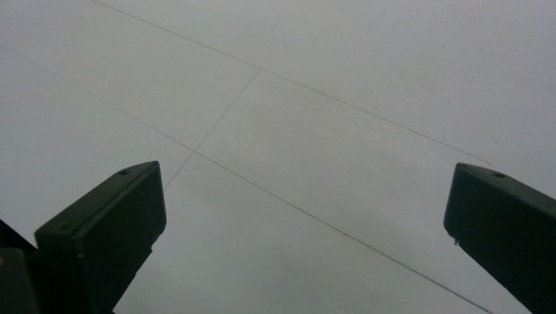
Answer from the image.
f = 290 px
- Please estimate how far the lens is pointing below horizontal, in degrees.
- 64°
